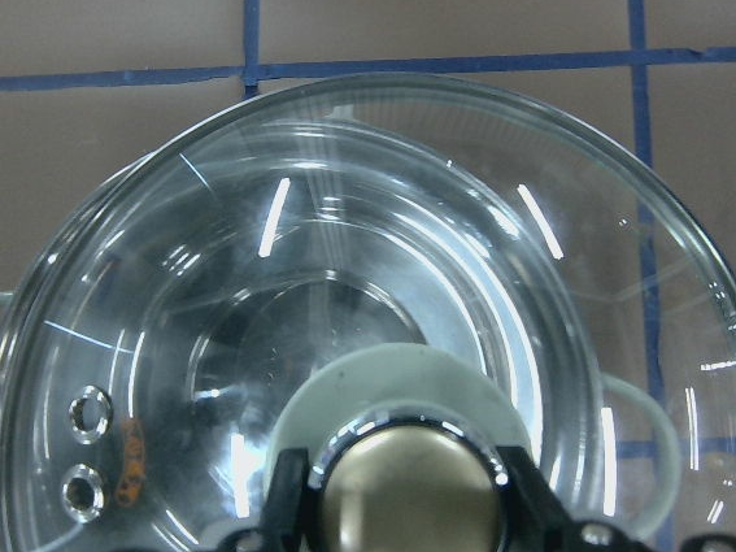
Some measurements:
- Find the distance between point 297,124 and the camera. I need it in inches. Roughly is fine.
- 8 inches
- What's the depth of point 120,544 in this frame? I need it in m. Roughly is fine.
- 0.20 metres
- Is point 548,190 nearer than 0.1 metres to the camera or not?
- no
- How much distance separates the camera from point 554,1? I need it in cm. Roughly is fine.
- 37 centimetres
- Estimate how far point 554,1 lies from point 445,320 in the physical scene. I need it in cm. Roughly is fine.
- 25 centimetres
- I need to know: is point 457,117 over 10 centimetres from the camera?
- yes
